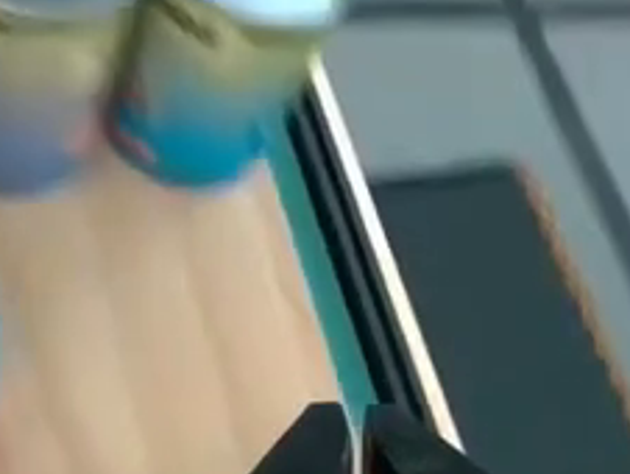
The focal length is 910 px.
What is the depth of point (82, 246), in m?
0.323
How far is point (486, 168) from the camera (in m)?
1.720
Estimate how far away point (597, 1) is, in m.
2.049
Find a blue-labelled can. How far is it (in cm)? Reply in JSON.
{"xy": [246, 1], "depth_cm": 26.6}
